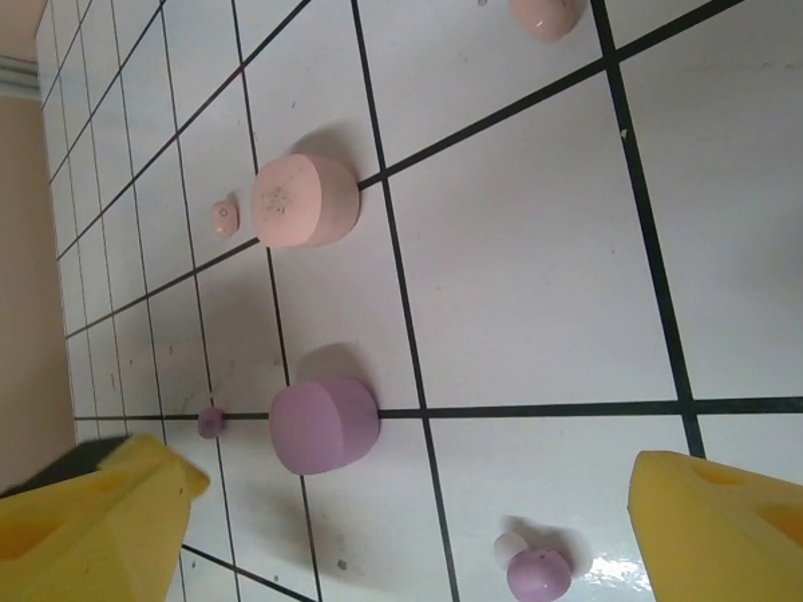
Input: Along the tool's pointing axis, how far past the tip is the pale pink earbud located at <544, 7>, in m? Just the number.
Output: 0.106
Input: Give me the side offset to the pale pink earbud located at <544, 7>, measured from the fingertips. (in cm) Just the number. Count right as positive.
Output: 4.1
